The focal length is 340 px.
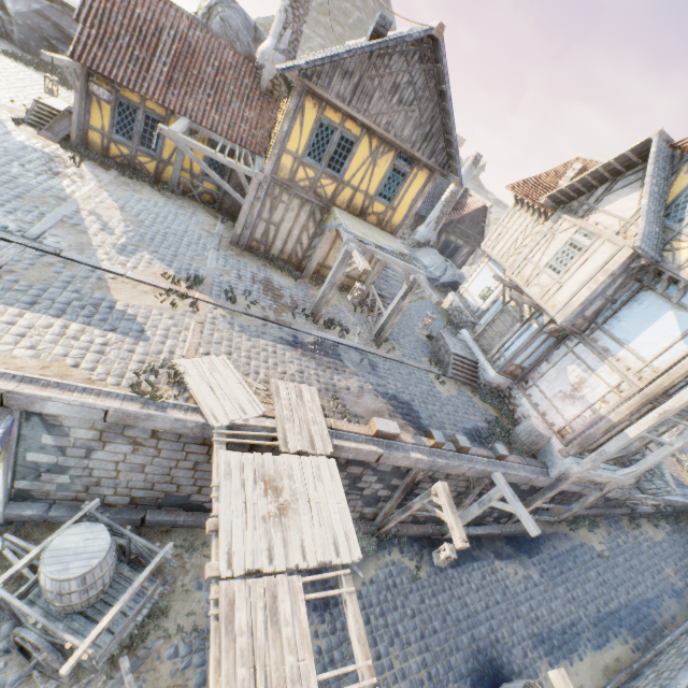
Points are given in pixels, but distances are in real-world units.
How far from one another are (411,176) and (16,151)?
1317 centimetres

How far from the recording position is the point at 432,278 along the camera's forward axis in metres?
23.8

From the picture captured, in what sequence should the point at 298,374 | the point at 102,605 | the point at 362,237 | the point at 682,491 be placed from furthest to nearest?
the point at 682,491
the point at 362,237
the point at 298,374
the point at 102,605

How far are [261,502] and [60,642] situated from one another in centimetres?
328

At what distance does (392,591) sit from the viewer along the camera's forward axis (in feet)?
31.4

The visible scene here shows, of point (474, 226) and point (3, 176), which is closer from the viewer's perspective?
point (3, 176)

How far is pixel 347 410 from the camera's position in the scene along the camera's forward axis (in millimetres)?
8977

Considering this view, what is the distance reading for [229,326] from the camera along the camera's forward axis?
9.55m

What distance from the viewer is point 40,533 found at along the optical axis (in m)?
6.95

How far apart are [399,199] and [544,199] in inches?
231

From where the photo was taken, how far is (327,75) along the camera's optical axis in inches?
411

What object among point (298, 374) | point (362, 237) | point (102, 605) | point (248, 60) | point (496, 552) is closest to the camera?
point (102, 605)

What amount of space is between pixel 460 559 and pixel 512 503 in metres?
3.33

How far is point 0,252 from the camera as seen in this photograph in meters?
7.59

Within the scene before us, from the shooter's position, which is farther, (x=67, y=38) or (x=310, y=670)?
(x=67, y=38)

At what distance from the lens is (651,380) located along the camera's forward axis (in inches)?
405

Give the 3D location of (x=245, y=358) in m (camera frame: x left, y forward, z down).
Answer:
(2.54, 8.88, 0.37)

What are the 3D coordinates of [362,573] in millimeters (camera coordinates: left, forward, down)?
(-523, 9562, 6380)

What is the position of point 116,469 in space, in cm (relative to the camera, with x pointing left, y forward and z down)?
(469, 709, 258)

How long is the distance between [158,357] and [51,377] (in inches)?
73.5

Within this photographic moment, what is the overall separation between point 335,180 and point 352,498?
10.7m

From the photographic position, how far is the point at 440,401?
12.1 m

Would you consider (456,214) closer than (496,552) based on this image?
No
